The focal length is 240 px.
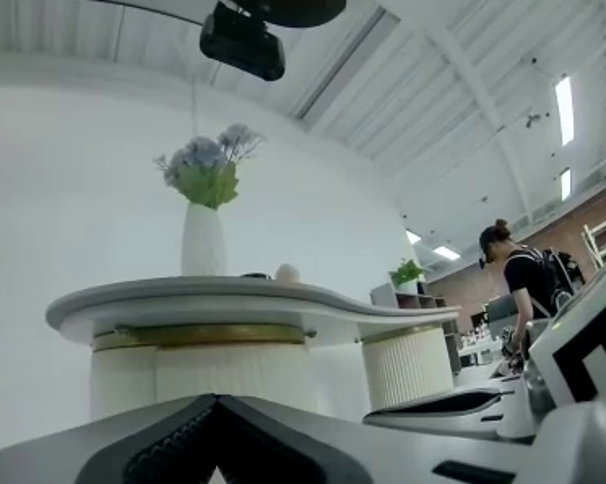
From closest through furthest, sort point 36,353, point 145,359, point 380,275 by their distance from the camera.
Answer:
1. point 145,359
2. point 36,353
3. point 380,275

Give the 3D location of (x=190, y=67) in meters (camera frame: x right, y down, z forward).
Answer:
(-0.726, -1.343, 1.524)

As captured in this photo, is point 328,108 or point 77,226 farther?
point 328,108

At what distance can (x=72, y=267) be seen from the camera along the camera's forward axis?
1.769 feet

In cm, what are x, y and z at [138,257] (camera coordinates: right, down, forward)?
(-55.4, 4.3, 70.9)

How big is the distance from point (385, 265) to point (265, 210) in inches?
39.39

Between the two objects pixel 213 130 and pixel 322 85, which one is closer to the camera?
pixel 213 130

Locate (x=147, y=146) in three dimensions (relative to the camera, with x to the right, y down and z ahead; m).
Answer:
(-0.682, -0.469, 0.949)

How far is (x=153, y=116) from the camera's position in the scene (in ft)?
3.50

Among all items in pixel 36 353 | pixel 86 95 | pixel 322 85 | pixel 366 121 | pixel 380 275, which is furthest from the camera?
pixel 366 121

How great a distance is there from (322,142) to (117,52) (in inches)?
67.27

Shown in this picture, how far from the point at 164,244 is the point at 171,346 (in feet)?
2.21

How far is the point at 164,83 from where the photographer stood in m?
1.26

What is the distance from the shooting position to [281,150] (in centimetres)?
162.7

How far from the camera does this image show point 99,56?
3.445ft

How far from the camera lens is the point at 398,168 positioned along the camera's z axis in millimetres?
3283

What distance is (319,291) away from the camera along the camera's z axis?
30.0cm

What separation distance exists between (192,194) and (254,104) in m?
1.68

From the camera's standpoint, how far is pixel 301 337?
36.7 centimetres

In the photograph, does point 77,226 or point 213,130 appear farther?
point 213,130

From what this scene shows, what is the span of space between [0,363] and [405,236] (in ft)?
8.81

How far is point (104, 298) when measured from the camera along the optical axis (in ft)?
0.60

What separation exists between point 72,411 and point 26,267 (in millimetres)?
479
